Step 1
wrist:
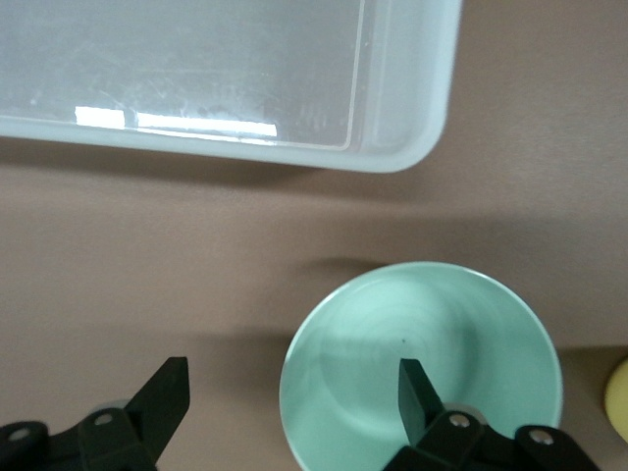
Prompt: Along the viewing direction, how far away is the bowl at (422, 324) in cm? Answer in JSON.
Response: {"estimate_cm": 20}

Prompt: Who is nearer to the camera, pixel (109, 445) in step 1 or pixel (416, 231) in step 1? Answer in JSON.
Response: {"estimate": "pixel (109, 445) in step 1"}

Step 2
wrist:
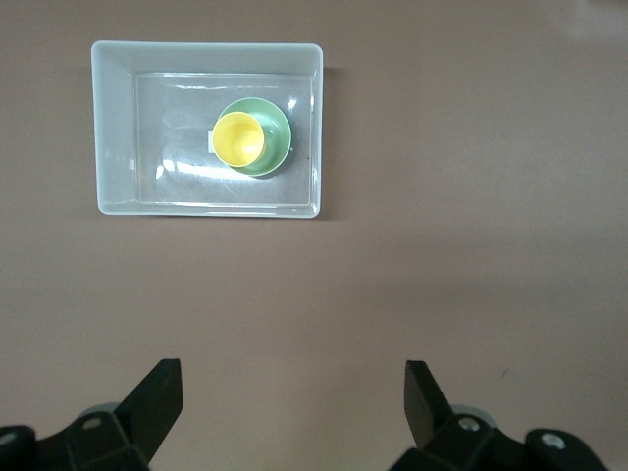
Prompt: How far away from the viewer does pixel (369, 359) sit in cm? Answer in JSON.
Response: {"estimate_cm": 67}

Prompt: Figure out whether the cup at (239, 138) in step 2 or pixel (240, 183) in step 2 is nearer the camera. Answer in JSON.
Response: {"estimate": "cup at (239, 138) in step 2"}

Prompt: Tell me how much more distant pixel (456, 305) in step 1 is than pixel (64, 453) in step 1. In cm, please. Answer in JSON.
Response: {"estimate_cm": 9}

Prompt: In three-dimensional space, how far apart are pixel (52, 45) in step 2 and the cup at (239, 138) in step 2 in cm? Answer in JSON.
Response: {"estimate_cm": 37}

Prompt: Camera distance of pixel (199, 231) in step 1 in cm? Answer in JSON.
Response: {"estimate_cm": 19}

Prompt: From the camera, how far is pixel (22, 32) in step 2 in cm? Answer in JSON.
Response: {"estimate_cm": 61}

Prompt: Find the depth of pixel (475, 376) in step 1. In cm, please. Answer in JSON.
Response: {"estimate_cm": 20}

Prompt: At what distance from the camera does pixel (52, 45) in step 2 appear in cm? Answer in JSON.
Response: {"estimate_cm": 62}

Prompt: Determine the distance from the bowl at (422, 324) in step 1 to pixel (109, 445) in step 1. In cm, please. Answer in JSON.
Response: {"estimate_cm": 15}

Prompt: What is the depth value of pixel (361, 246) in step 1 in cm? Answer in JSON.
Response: {"estimate_cm": 19}

